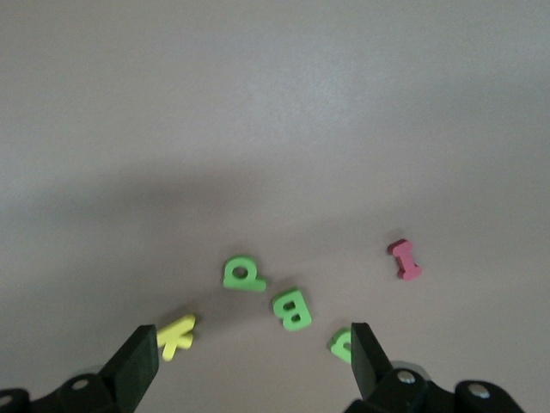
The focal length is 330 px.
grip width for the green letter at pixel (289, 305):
0.02 metres
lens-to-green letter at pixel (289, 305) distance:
0.26 metres
